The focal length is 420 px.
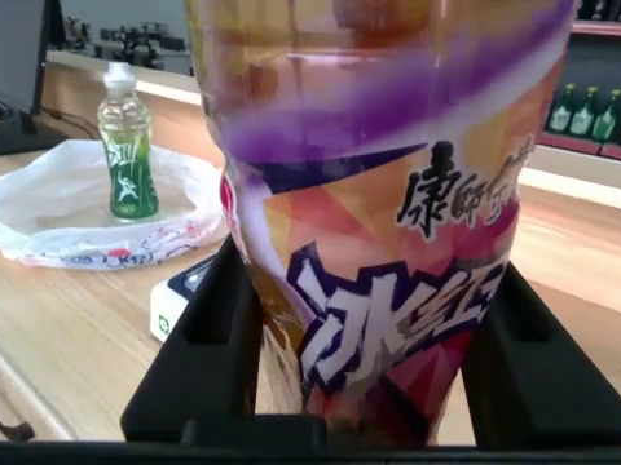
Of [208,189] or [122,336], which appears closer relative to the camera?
[122,336]

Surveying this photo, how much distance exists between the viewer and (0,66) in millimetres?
905

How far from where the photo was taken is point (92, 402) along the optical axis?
32.0 centimetres

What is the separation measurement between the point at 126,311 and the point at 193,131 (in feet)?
1.788

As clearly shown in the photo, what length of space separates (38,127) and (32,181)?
572mm

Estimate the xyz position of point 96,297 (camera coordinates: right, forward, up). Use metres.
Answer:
(-0.217, 0.434, -0.067)

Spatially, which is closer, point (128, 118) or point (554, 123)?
point (128, 118)

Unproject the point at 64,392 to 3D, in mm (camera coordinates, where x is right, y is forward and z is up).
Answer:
(-189, 327, -123)

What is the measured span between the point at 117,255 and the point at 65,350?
0.121 meters

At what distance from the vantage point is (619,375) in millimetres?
372

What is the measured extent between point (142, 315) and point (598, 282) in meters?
0.493

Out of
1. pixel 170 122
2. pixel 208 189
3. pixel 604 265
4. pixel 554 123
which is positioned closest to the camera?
pixel 604 265

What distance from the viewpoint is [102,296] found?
43.7 centimetres

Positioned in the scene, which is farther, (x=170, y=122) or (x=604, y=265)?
(x=170, y=122)

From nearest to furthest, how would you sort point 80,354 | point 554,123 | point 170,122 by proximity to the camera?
point 80,354 → point 170,122 → point 554,123

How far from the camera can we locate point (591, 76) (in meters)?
1.692

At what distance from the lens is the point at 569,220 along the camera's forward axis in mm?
465

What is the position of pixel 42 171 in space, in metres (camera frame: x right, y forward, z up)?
(-0.365, 0.582, 0.084)

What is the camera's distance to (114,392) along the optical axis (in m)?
0.329

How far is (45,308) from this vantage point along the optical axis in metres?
0.417

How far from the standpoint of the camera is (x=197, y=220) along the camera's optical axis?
20.39 inches

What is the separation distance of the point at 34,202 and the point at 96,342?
305 mm

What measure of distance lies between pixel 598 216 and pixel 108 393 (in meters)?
0.503
